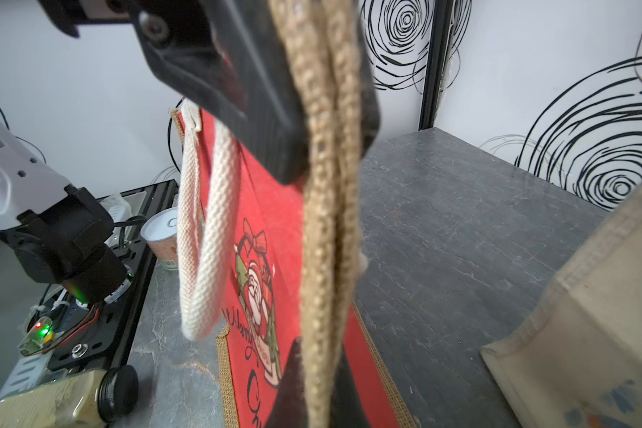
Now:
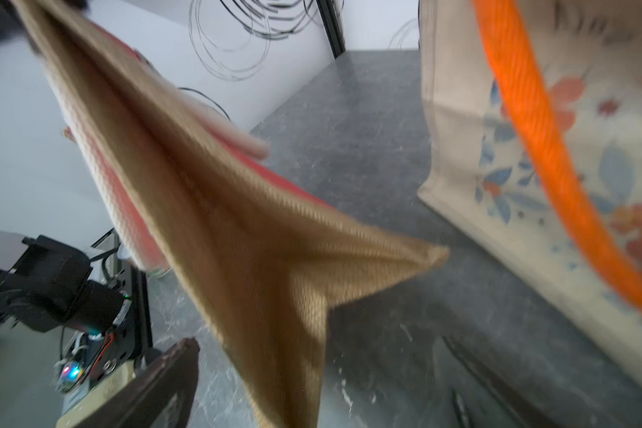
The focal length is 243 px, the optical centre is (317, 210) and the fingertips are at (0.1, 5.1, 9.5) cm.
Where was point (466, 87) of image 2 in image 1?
[639, 317]
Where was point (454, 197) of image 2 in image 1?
[532, 391]
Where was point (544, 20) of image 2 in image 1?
out of view
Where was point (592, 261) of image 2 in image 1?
out of view
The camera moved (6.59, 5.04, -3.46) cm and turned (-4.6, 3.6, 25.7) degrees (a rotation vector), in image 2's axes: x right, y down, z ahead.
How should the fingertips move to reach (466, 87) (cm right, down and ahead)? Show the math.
In image 1: (639, 317)
Lens distortion: small
Without the rotation = (639, 317) rotated by (4.6, -3.6, -25.7) degrees = (607, 155)
Disparity in x = 607 − 466 = 141 px
Pixels from centre = 607 − 317 = 290 px
Depth = (focal length × move right − pixels from centre × move ahead) / disparity = (243 × 6.59 − 290 × (-3.46)) / 141 = (1601.37 − (-1003.4)) / 141 = 2604.77 / 141 = 18.5 cm
Right of the camera ≈ 11.4 cm
Down from the camera ≈ -8.7 cm
From the fingertips = (right, down, depth) − fingertips = (11.4, -8.7, 18.5) − (0.1, 5.1, 9.5) = (11.3, -13.8, 9.0) cm
Would closing now pinch that exact spot? no
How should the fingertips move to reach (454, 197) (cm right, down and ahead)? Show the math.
In image 1: (532, 391)
Lens distortion: small
Without the rotation = (532, 391) rotated by (4.6, -3.6, -25.7) degrees = (546, 259)
Disparity in x = 546 − 454 = 92 px
Pixels from centre = 546 − 317 = 229 px
Depth = (focal length × move right − pixels from centre × move ahead) / disparity = (243 × 6.59 − 229 × (-3.46)) / 92 = (1601.37 − (-792.34)) / 92 = 2393.71 / 92 = 26.0 cm
Right of the camera = (x − centre x) × depth / focal length = (454 − 317) × 26.0 / 243 = 14.7 cm
Down from the camera = (y − centre y) × depth / focal length = (197 − 210) × 26.0 / 243 = -1.4 cm
From the fingertips = (right, down, depth) − fingertips = (14.7, -1.4, 26.0) − (0.1, 5.1, 9.5) = (14.6, -6.5, 16.5) cm
Would closing now pinch that exact spot? no
